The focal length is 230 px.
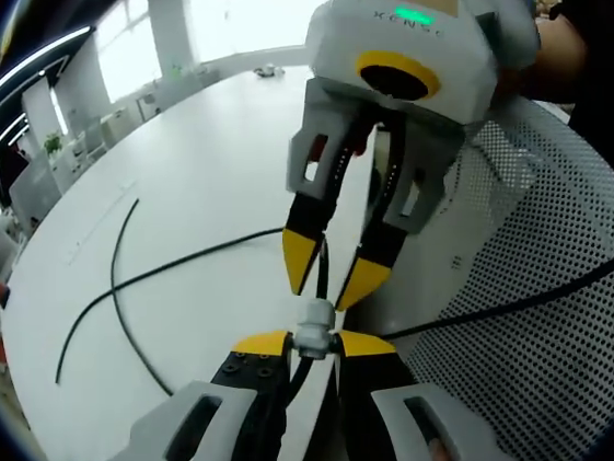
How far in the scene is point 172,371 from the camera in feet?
0.620

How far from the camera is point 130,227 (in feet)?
1.175

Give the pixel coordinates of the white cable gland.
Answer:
(314,336)

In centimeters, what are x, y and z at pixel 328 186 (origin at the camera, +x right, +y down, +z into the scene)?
(1.2, -2.3, 12.0)

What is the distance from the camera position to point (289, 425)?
0.508 ft

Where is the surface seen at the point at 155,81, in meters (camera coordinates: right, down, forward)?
(-2.037, -1.980, 2.115)

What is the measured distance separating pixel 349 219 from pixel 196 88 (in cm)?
164.2

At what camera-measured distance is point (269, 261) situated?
0.934 ft

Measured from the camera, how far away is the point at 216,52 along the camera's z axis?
1.861m

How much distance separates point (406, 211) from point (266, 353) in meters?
0.094

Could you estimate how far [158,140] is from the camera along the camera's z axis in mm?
669

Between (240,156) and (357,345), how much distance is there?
1.569 feet

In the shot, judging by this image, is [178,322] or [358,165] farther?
[358,165]

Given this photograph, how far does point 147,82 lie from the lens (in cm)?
214.5

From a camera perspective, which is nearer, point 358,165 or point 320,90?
point 320,90

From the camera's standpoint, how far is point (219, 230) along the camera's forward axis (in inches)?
12.96

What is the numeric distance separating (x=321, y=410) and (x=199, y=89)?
1.838m

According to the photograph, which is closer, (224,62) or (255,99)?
(255,99)
